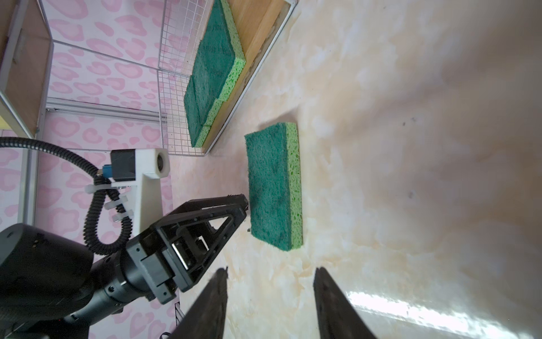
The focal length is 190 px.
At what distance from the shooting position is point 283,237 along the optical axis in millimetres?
183

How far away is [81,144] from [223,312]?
91.9 centimetres

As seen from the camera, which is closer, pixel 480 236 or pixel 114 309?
pixel 480 236

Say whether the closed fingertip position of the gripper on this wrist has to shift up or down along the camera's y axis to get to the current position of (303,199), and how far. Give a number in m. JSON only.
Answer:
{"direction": "up", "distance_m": 0.024}

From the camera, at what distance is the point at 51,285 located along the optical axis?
0.158 m

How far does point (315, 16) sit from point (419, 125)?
128mm

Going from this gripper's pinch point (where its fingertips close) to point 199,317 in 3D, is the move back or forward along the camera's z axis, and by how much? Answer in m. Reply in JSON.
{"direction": "back", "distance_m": 0.031}

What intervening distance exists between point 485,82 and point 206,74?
31.8cm

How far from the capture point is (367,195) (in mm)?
136

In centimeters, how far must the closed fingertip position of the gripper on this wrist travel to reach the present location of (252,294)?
20.8

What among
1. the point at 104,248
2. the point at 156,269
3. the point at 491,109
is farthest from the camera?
the point at 104,248

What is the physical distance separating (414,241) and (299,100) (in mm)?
140

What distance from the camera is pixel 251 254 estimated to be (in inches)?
10.58

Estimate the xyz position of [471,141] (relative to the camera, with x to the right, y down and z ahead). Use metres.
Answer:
(0.099, -0.014, 0.093)

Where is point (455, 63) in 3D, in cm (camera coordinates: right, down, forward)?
(9.3, -5.0, 9.6)

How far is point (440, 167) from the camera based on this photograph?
0.338 feet

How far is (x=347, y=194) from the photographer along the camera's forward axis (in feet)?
0.487

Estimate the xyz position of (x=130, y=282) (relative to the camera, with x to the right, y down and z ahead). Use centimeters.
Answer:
(-14.0, 10.5, 19.1)

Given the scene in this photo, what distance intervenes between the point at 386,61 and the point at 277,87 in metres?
0.115

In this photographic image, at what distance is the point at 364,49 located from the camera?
5.27 inches

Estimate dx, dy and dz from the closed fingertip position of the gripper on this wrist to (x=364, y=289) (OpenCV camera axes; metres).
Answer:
(0.071, 0.032, 0.046)

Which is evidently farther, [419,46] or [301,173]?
[301,173]

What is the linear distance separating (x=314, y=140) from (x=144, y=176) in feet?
0.570

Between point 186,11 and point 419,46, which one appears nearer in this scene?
point 419,46

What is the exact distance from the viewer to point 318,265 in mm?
173

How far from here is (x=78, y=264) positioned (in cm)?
17.7

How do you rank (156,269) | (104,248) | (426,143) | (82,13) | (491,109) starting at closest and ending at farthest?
(491,109)
(426,143)
(156,269)
(104,248)
(82,13)
